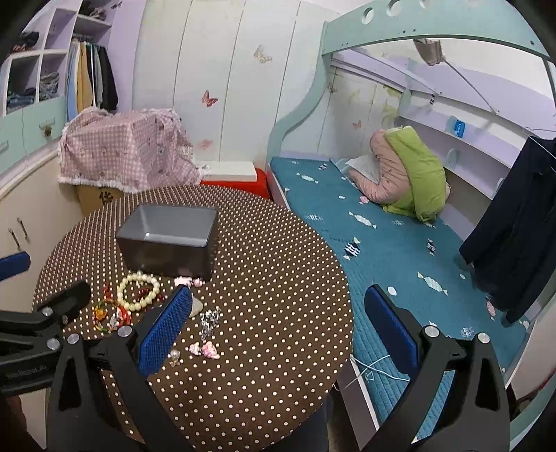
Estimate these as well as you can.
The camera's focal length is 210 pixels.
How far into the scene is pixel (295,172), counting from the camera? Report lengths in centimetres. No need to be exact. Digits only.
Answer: 147
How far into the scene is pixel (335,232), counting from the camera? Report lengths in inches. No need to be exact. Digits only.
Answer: 37
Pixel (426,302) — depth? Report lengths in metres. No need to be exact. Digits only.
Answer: 0.64
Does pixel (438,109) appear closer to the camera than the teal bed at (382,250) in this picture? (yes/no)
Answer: No
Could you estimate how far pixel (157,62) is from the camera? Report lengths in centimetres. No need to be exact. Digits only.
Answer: 100
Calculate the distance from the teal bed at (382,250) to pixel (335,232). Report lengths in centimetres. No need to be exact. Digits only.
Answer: 23
